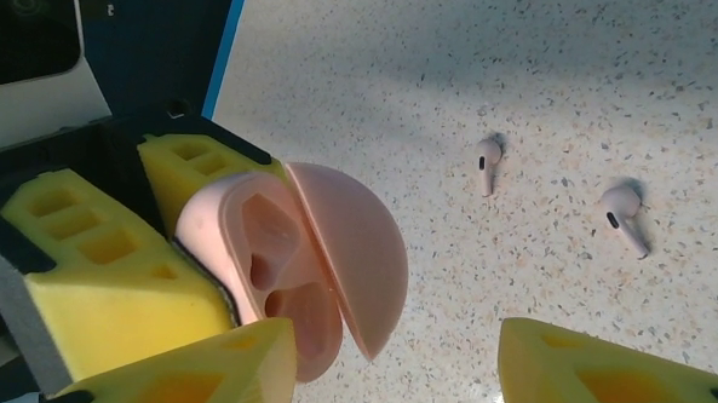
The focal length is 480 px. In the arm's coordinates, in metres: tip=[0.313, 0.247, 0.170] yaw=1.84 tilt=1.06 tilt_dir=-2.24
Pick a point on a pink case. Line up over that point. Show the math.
Pink case: pixel (292, 258)
Where the gripper would land: (676, 327)
Offset right in the image ≈ -0.016 m
Offset up in the image ≈ 0.017 m
Image right, in the arm's axes = (cos(yaw), sin(yaw)) = (cos(1.84), sin(1.84)) = (-0.266, 0.964)
Image up, in the arm's axes = (-sin(yaw), cos(yaw)) = (-0.964, -0.266)
Move = offset right × image right + offset up × image up = -0.016 × (-0.266, 0.964) + 0.017 × (-0.964, -0.266) = (-0.012, -0.020) m
New position = tip + move = (0.313, 0.247) + (-0.012, -0.020) = (0.301, 0.227) m
Length of the move = √((-0.012)² + (-0.020)²) = 0.023 m
Lined up before moving (within 0.02 m)? 0.023 ≥ 0.02, so no
